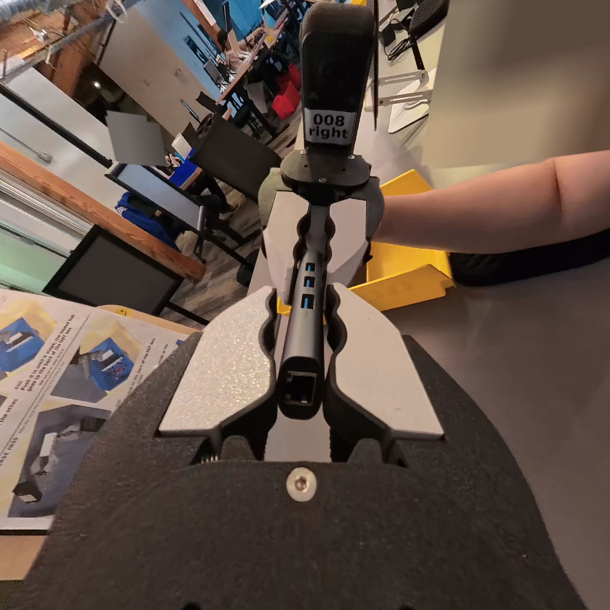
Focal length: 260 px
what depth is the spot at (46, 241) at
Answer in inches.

124.1

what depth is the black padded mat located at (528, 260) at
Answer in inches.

13.3

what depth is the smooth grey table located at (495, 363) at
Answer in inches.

12.7

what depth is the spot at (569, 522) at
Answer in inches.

9.1

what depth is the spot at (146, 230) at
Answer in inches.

117.4

